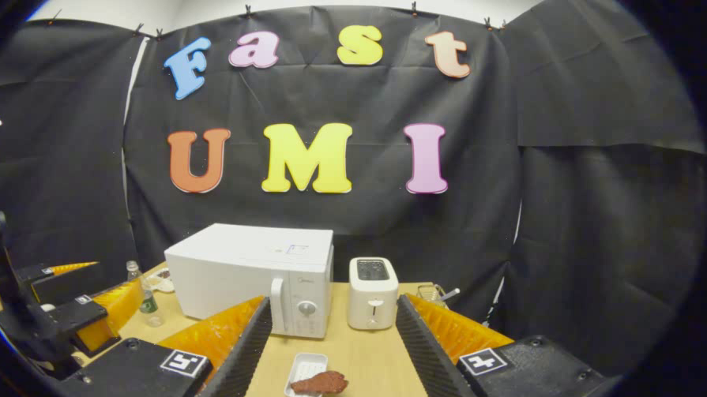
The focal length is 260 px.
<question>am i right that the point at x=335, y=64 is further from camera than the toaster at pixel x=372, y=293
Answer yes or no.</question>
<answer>Yes</answer>
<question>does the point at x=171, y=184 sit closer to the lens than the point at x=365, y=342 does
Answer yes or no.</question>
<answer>No</answer>
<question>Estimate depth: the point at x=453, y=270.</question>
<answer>97.4cm</answer>
